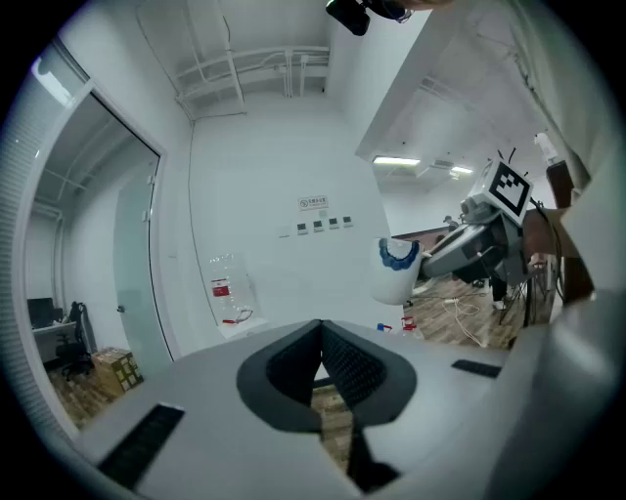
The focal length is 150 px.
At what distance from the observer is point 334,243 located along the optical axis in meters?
1.231

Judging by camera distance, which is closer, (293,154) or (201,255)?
(201,255)

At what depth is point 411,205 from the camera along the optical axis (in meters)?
3.942

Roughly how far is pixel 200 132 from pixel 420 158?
4.548 m

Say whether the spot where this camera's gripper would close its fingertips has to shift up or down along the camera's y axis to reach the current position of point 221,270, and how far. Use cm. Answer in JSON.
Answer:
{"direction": "down", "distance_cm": 7.5}

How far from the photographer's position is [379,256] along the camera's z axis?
0.193 meters

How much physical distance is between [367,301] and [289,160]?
4.837ft

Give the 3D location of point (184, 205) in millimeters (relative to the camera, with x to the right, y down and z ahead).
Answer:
(-1203, -410, 1075)

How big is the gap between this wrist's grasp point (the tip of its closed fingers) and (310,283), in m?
1.093

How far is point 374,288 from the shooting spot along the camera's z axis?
0.670 ft

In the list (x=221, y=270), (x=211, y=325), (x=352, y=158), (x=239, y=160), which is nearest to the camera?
(x=221, y=270)

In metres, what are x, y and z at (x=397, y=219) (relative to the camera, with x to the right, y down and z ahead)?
(2.373, -0.872, 3.848)

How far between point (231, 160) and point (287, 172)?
1.871 ft

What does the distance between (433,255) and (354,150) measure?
1.539m

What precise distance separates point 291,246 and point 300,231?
5.57 inches

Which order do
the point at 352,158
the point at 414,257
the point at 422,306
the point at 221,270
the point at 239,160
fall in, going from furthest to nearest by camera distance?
the point at 422,306
the point at 352,158
the point at 239,160
the point at 221,270
the point at 414,257

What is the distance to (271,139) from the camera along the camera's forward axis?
1.242 metres

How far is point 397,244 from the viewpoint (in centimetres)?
17.6

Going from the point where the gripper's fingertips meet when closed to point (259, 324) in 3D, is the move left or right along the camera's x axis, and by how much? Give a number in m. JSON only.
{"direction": "left", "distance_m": 0.358}

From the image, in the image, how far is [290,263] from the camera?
117.3 centimetres

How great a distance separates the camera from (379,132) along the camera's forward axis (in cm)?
100.5

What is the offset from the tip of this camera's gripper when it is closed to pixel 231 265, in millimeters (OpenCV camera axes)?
(-517, 42, 722)

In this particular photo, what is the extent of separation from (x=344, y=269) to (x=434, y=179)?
16.407 feet

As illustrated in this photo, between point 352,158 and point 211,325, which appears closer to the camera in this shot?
point 211,325

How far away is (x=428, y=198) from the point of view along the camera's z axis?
405.1 centimetres

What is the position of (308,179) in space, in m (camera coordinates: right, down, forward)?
(-0.053, -0.637, 1.253)

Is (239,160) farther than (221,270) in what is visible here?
Yes
